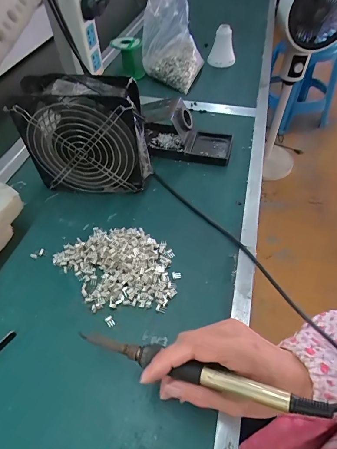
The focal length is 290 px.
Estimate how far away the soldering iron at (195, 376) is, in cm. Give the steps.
Opposite edges: (78, 333), (332, 416)
Actual size parallel to the image plane: about 21.0 cm
Size in the image = sqrt((332 - 78)^2 + (416 - 333)^2) = 267 px
Depth = focal length * actual size / size in the image = 290 * 21.0 / 267 = 22.8 cm
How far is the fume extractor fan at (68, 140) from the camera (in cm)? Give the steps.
Opposite edges: (2, 109), (140, 109)
Actual size parallel to the image plane: about 18.8 cm
Size in the image = 140 - 2 = 138 px
Depth = focal length * actual size / size in the image = 290 * 18.8 / 138 = 39.5 cm
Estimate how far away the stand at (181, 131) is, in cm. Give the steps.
Opposite edges: (144, 123), (232, 136)
Actual size parallel to the image plane: about 14.4 cm
Size in the image = sqrt((232 - 144)^2 + (136 - 123)^2) = 89 px
Depth = focal length * actual size / size in the image = 290 * 14.4 / 89 = 46.9 cm
